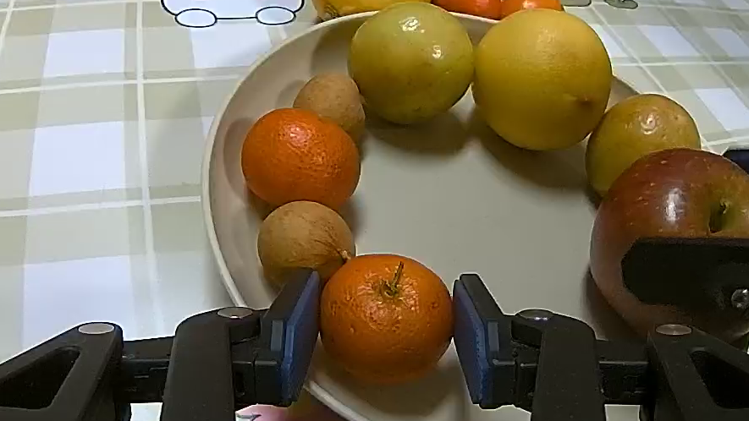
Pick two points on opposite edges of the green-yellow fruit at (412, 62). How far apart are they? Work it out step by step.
True size ~ 4.2 cm
Opposite edges: (386, 8), (438, 114)
Size in pixels = sqrt((438 - 386)**2 + (114 - 8)**2) = 118 px
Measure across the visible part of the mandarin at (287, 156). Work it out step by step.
True size ~ 3.5 cm
Opposite edges: (240, 154), (358, 161)
Size in pixels = sqrt((358 - 240)**2 + (161 - 154)**2) = 118 px
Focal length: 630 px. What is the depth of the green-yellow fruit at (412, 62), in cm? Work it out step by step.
Depth = focal length * true size / size in pixels = 630 * 4.2 / 118 = 22.4 cm
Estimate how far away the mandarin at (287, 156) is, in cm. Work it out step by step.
Depth = focal length * true size / size in pixels = 630 * 3.5 / 118 = 18.7 cm
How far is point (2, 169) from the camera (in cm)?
18.9
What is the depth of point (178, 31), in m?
0.263
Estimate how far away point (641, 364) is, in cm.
8.8
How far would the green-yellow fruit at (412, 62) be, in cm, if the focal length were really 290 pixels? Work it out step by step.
Depth = focal length * true size / size in pixels = 290 * 4.2 / 118 = 10.3 cm
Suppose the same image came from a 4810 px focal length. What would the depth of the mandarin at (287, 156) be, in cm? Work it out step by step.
Depth = focal length * true size / size in pixels = 4810 * 3.5 / 118 = 142.7 cm
